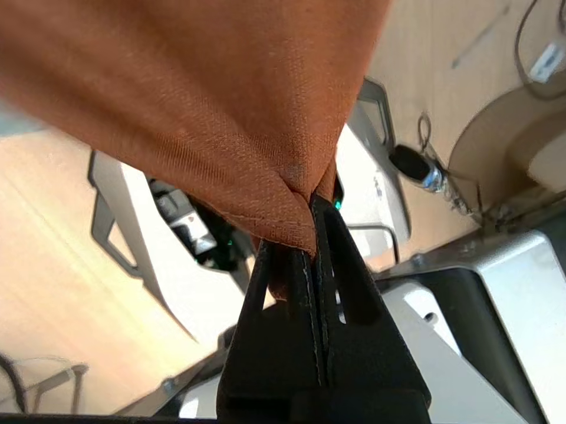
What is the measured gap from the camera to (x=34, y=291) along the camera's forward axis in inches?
39.00

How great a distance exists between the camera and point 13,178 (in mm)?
877

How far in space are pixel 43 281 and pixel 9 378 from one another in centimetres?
35.0

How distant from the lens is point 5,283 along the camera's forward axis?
37.89 inches

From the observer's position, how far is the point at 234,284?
2.853 feet

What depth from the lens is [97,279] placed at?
1018mm

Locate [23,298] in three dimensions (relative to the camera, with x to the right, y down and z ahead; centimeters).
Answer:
(-70.0, 23.4, 99.1)

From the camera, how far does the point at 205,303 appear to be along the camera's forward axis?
852mm

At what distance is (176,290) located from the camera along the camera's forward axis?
814mm

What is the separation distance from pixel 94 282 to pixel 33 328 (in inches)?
8.94

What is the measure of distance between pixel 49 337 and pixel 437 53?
1.384m

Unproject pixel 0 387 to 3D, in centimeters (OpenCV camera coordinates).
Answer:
(-83.3, 51.8, 107.5)

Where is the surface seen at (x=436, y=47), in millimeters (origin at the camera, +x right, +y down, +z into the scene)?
(441, -476, 1115)

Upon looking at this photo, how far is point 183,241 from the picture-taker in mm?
818

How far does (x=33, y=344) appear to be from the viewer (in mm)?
1051

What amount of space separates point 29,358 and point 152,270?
62.0cm

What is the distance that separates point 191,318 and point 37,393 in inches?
28.70
